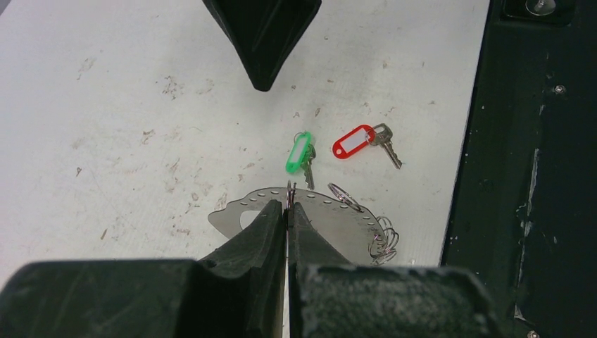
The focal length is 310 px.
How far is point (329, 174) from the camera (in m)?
0.322
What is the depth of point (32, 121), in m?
0.404
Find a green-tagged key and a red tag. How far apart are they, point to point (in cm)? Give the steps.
Green-tagged key: pixel (303, 139), depth: about 33.5 cm
Red tag: pixel (353, 141), depth: about 32.7 cm
Gap in the image plane: about 5.3 cm
Depth gap = 33.5 - 32.7 = 0.8 cm
Total distance = sqrt(gap in the image plane^2 + depth gap^2) = sqrt(5.3^2 + 0.8^2) = 5.4 cm
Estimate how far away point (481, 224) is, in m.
0.286
